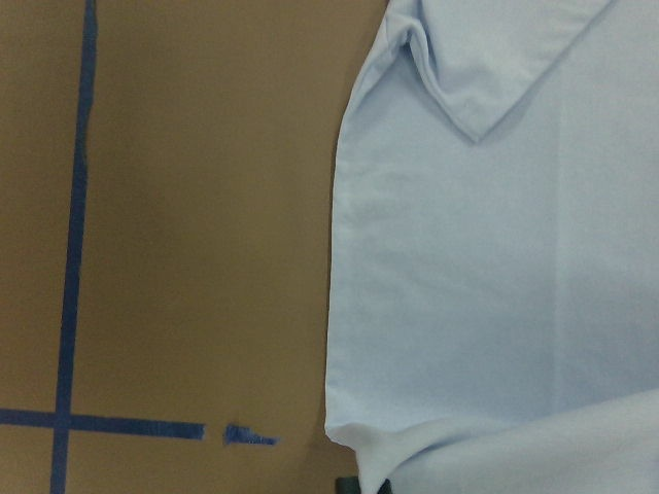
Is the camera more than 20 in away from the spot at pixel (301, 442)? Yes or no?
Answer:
no
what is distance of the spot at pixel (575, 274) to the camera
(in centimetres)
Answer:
28.8 cm
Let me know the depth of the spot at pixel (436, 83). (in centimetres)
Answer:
29.4 cm
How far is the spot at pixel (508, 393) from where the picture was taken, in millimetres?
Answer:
288 mm
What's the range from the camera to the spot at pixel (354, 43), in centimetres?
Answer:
29.7 cm
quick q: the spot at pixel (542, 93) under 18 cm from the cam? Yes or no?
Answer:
no
